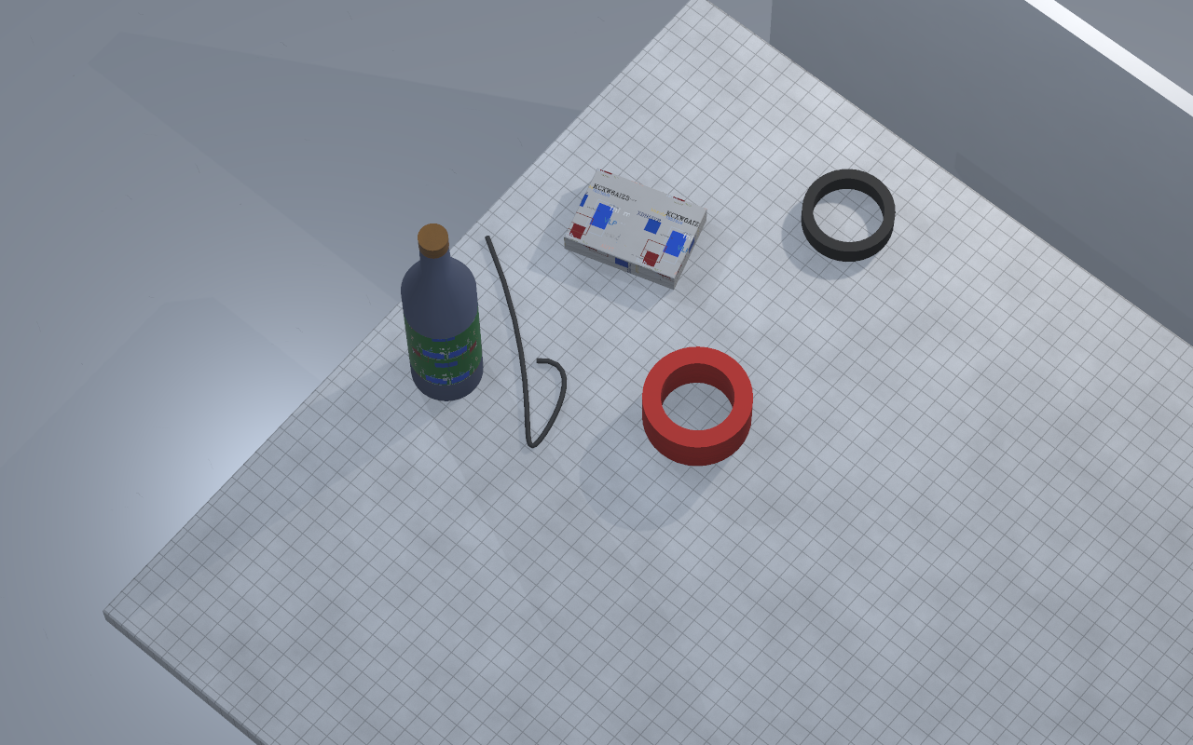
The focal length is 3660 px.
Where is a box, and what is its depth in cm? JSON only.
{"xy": [635, 228], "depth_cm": 386.0}
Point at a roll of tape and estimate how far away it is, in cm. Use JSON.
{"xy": [853, 182], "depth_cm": 389.6}
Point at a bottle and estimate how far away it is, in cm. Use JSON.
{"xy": [442, 319], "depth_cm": 363.7}
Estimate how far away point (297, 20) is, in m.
4.707
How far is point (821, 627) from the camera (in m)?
3.698
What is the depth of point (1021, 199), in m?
4.218
